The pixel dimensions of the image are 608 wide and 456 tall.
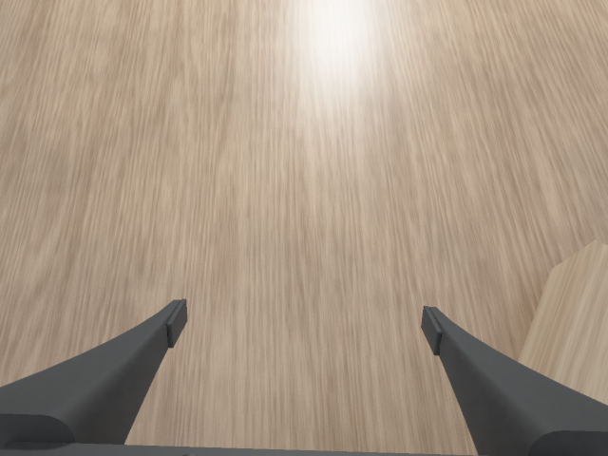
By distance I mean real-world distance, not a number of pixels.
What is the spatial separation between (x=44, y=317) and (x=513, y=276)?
8.40 inches

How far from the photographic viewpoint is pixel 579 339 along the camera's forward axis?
0.150 meters

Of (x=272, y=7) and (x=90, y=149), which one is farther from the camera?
(x=272, y=7)

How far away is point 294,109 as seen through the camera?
0.239 meters

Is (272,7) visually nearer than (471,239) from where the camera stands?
No

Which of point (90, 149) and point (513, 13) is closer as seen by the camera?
point (90, 149)

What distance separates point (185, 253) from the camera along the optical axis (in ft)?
0.669

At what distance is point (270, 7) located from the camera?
275 mm

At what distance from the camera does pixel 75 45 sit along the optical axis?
0.867 feet

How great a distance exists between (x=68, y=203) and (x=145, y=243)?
4.8 centimetres

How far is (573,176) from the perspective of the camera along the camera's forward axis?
0.714 feet

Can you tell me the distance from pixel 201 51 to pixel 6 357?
192mm

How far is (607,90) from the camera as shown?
24.1 centimetres

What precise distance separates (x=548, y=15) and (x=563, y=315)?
20.6 centimetres

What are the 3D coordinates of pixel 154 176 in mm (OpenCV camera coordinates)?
(-78, -27, 222)

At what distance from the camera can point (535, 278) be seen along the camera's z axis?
195mm

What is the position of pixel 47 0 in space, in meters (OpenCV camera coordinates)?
(-0.169, -0.150, 0.282)
